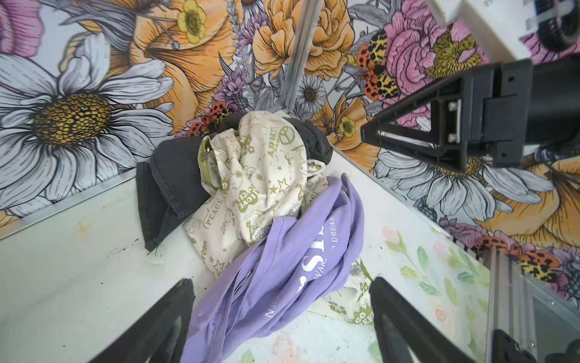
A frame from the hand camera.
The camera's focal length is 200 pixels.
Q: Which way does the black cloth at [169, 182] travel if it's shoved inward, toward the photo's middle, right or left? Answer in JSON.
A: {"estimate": "right"}
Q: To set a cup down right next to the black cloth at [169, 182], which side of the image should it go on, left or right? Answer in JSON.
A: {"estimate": "left"}
